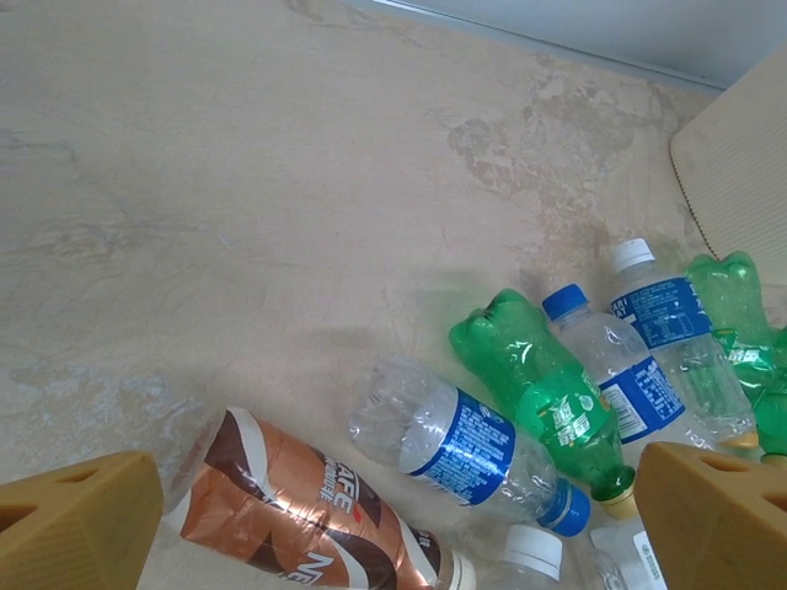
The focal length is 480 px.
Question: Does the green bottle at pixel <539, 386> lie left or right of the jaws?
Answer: Right.

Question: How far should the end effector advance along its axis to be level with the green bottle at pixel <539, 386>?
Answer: 6.6 inches.

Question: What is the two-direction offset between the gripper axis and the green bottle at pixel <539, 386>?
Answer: 3.5 inches right, then 4.3 inches down.

